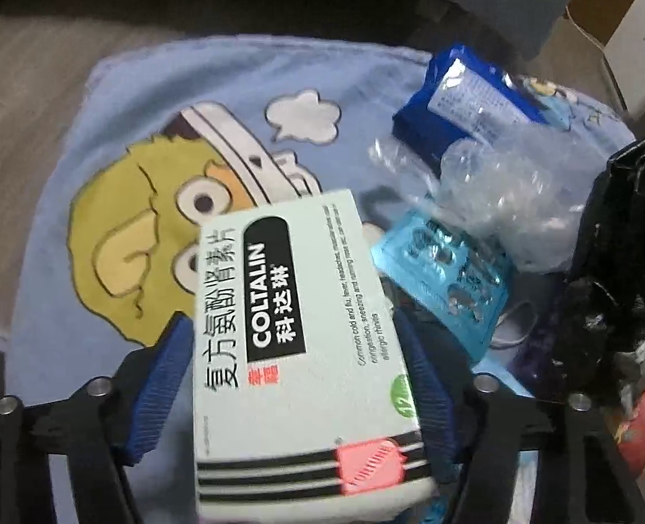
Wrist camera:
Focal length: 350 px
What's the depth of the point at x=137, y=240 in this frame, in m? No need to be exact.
0.16 m
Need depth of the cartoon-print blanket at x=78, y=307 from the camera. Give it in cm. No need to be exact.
14 cm
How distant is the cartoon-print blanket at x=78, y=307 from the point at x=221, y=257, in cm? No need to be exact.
9 cm
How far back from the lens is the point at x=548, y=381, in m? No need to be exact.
0.13 m
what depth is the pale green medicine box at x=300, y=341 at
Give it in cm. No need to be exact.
10 cm
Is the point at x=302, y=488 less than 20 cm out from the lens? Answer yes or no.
Yes
